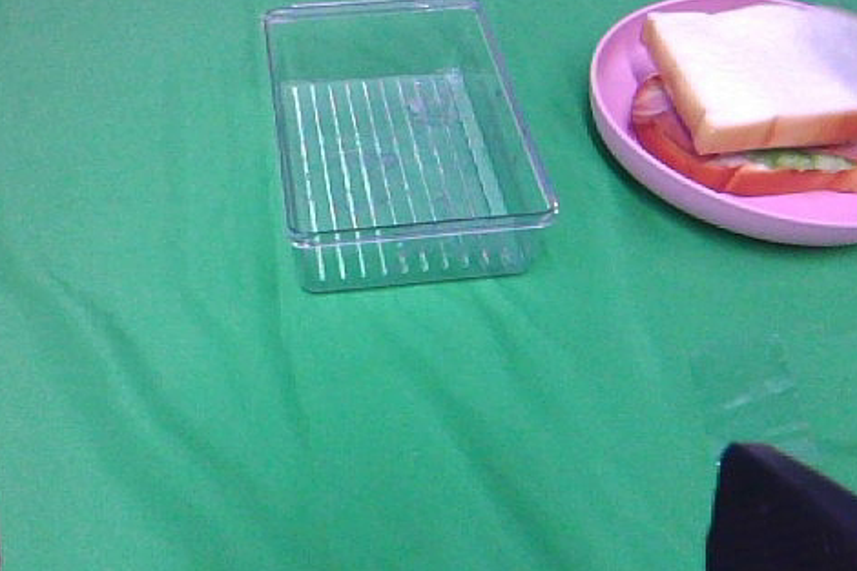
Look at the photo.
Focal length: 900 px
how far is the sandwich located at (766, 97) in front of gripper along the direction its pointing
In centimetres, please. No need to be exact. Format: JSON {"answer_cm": 38}
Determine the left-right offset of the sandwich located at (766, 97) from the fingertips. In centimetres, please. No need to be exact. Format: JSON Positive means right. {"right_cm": 23}
